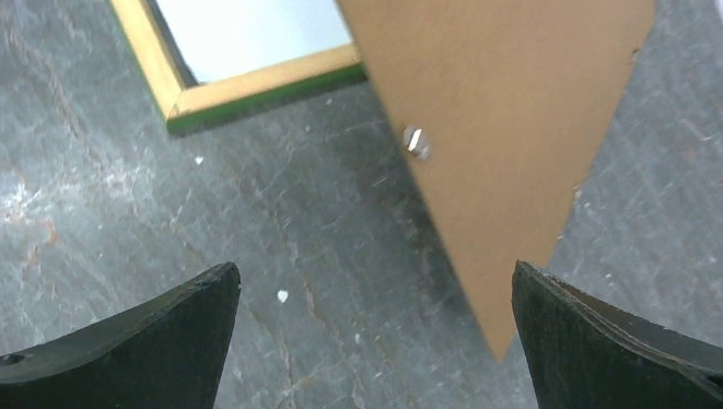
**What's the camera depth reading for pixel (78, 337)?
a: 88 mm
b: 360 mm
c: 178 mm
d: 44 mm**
a: 88 mm

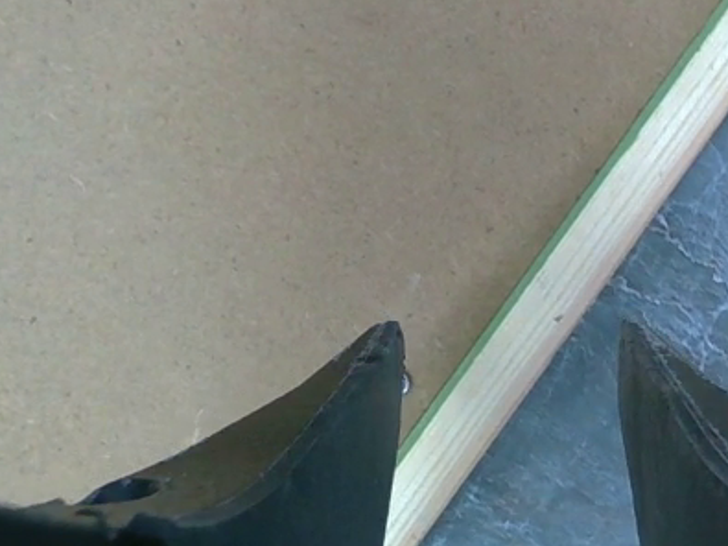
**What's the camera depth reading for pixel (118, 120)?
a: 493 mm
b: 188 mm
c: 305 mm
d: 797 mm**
b: 188 mm

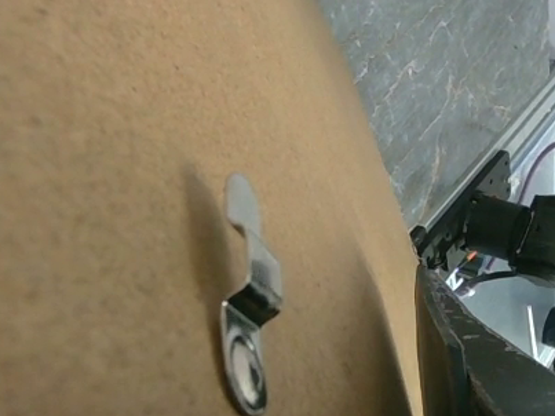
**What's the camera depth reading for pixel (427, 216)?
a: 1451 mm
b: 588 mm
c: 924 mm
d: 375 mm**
b: 588 mm

